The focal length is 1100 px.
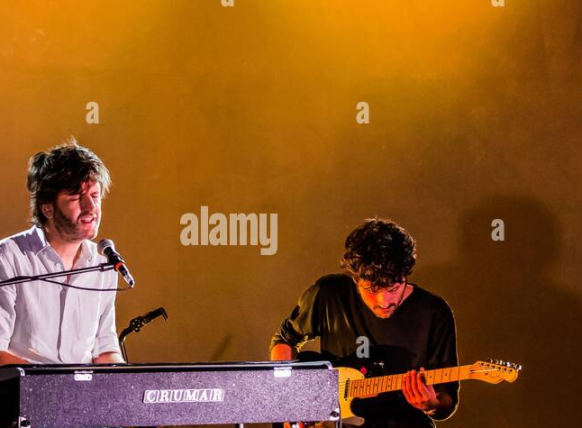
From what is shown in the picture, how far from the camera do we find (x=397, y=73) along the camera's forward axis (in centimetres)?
579

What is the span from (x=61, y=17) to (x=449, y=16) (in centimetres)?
200

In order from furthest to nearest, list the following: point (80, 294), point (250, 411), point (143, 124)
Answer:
point (143, 124) > point (80, 294) > point (250, 411)

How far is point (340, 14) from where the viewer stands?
5.79m

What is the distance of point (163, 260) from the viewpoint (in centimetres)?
547

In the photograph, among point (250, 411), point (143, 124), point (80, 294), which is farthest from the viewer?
point (143, 124)

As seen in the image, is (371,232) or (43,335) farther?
(371,232)

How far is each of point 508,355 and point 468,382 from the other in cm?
25

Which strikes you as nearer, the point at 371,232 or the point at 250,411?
the point at 250,411

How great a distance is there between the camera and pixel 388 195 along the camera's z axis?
570cm

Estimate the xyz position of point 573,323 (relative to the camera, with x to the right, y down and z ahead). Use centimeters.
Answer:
(146, 57, 578)

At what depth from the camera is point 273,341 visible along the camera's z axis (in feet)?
16.0

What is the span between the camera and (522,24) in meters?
5.91

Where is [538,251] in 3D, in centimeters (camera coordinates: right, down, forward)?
(128, 20, 579)

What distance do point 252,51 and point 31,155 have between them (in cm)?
124

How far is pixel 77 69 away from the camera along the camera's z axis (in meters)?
5.50

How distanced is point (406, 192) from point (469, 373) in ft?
4.44

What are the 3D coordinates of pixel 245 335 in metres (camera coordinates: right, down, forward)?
(-0.23, 0.61, 5.50)

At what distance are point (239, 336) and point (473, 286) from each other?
124 cm

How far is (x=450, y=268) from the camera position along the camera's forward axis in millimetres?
5709

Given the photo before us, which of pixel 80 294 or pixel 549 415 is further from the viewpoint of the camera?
pixel 549 415

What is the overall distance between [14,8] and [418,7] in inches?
81.7

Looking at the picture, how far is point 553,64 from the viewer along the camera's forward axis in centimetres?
591
